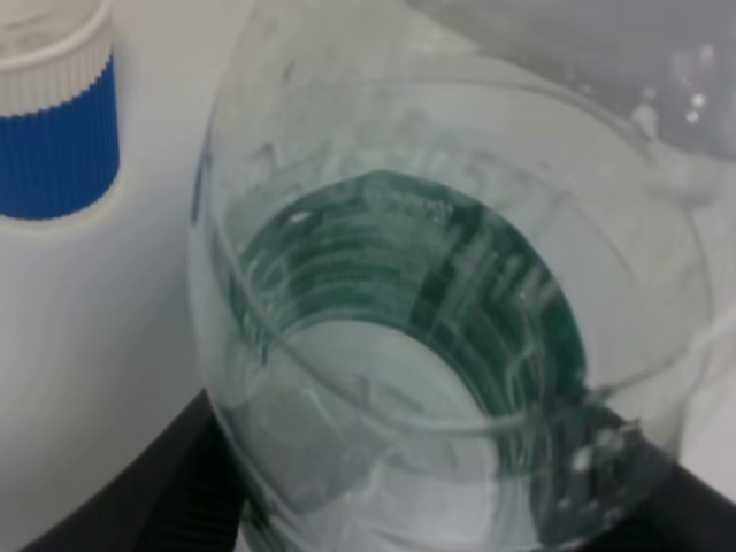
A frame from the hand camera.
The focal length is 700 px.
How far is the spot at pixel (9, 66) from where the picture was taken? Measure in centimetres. Around 22.7 centimetres.
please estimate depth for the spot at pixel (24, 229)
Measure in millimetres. Around 276 millimetres.
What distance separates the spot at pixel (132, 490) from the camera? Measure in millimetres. Around 102 millimetres.
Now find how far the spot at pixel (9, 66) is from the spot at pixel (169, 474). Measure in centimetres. Around 17.5 centimetres.
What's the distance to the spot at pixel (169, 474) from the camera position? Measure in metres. Around 0.109 metres.
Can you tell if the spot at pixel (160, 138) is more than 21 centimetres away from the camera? Yes.
